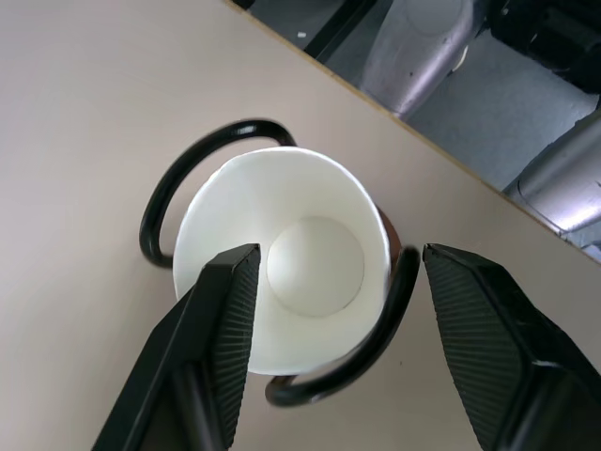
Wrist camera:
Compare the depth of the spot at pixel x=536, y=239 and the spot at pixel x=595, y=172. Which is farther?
spot at pixel x=595, y=172

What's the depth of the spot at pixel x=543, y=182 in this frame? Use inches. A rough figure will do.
17

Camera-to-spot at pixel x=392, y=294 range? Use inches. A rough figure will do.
4

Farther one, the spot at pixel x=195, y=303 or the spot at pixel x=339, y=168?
spot at pixel x=339, y=168

